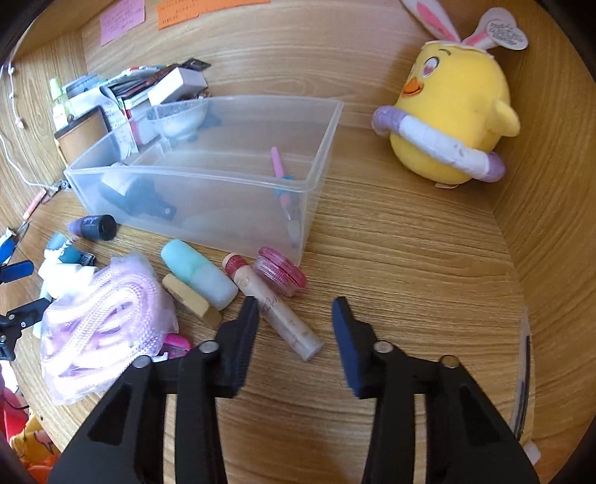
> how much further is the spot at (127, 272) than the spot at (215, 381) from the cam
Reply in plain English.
About 58mm.
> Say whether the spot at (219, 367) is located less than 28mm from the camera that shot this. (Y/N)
N
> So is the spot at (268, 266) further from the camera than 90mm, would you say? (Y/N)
Y
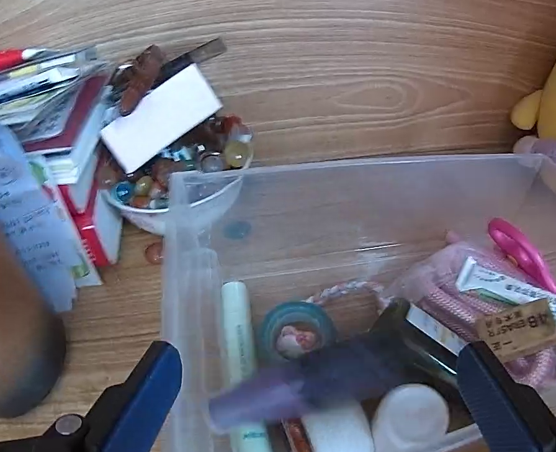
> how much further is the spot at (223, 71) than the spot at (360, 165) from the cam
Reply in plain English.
About 65mm.
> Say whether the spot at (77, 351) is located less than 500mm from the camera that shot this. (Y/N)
Y
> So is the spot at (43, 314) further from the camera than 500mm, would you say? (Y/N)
N
